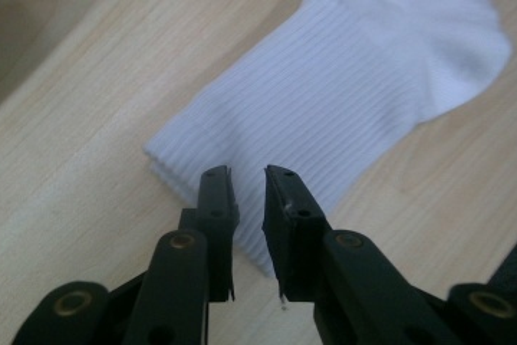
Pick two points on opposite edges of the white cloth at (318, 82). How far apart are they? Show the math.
Physical size ≈ 7.7 cm
Opposite edges: (275, 32), (379, 154)
Apparent size = √((379 - 275)² + (154 - 32)²) = 160 px
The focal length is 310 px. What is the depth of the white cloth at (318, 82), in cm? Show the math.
Distance from the camera = focal length · physical size / apparent size = 310 · 7.7 / 160 = 14.9 cm
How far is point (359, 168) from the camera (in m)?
0.148
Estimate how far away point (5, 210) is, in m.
0.119
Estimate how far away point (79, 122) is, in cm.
12.4
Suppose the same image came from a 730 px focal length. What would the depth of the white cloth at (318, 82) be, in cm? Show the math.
Distance from the camera = focal length · physical size / apparent size = 730 · 7.7 / 160 = 35.1 cm
